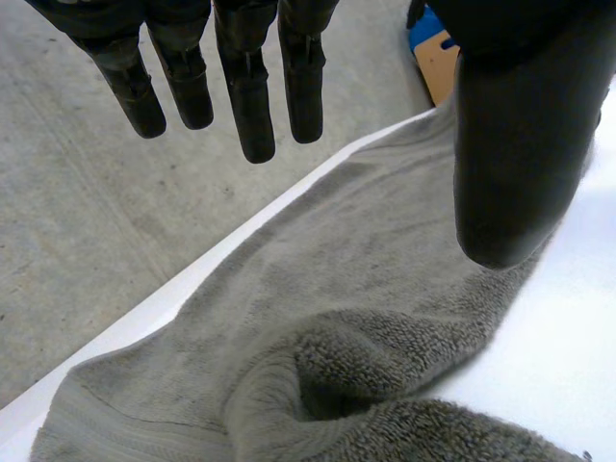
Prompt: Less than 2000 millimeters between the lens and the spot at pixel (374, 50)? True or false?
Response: True

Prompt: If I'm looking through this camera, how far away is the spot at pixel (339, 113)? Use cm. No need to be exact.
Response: 108 centimeters

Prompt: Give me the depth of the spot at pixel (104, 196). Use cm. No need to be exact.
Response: 62 centimeters

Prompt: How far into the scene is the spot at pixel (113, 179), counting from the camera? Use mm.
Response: 633 millimeters

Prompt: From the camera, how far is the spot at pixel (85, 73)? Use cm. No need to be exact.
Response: 62 centimeters

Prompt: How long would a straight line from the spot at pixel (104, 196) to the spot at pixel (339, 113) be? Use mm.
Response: 685 millimeters

